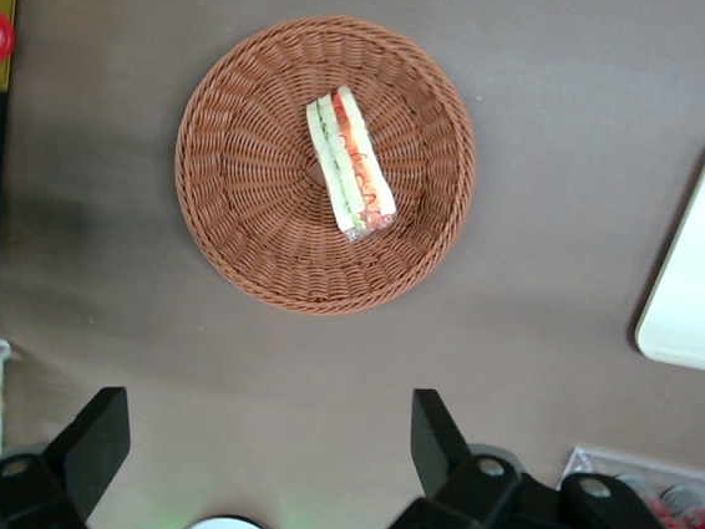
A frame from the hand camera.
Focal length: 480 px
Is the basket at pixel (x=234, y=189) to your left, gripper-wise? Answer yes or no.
yes
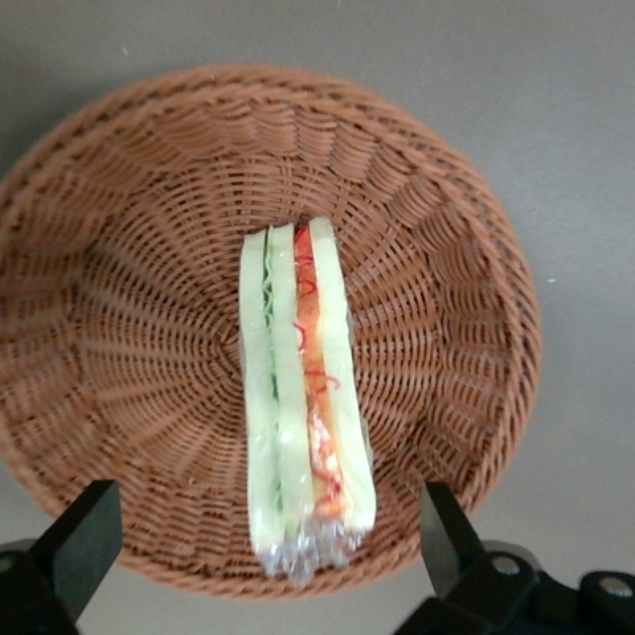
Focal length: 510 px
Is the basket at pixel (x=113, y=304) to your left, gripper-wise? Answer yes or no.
yes
